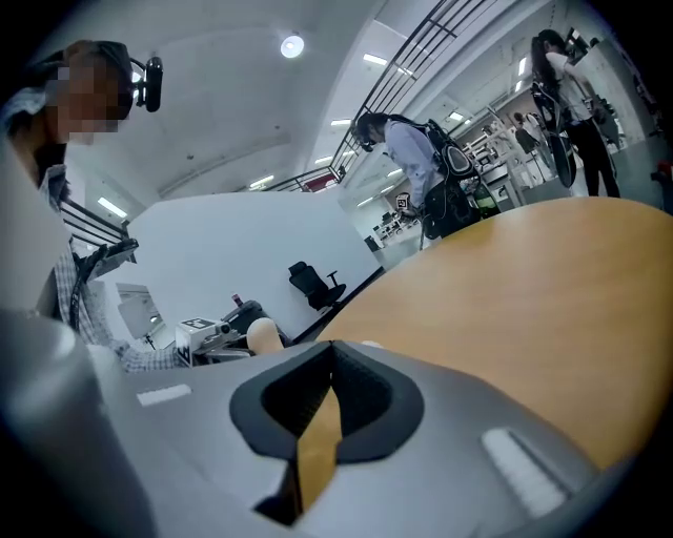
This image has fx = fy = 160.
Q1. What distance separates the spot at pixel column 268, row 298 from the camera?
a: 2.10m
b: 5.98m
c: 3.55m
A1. a

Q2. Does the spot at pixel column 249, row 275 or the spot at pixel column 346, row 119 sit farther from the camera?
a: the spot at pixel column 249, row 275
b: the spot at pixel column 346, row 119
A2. b

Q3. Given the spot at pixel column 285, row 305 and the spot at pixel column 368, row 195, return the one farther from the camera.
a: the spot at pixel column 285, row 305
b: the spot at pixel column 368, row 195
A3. b

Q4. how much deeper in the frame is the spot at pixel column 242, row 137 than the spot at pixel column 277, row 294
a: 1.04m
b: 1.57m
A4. a

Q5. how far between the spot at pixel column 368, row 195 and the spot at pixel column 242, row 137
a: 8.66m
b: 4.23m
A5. b

